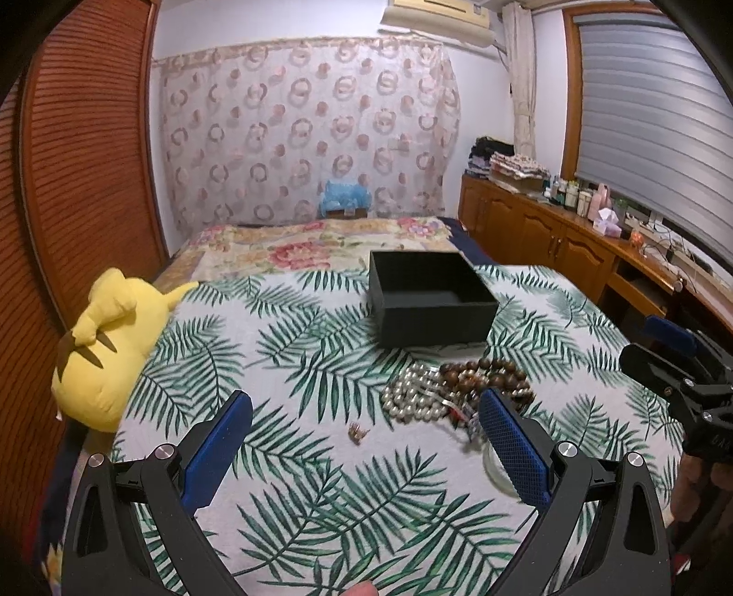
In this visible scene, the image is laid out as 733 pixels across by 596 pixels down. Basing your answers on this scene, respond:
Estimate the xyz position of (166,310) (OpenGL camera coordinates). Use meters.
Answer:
(-0.496, 0.005, -0.574)

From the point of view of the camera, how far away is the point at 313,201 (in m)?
2.03

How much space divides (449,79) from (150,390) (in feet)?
8.14

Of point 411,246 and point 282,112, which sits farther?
point 282,112

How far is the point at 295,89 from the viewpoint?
1498 millimetres

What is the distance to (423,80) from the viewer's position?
1569mm

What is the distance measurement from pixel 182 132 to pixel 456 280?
7.383ft

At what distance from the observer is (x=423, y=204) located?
84.56 inches

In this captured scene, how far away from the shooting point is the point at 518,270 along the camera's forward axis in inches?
18.53

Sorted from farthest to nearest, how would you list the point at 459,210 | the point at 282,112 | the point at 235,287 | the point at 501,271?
the point at 459,210 → the point at 282,112 → the point at 501,271 → the point at 235,287

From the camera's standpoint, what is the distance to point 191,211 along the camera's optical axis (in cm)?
182.4

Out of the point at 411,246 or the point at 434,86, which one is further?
the point at 434,86

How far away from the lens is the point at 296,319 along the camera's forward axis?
340 millimetres

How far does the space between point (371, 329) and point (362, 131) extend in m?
1.99

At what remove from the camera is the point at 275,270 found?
3.448 ft

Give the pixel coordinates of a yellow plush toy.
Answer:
(106,349)

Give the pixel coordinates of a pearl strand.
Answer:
(412,394)

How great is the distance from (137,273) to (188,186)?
125.0 cm

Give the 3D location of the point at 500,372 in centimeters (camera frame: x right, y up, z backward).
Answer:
(12.6, -5.6, -24.0)
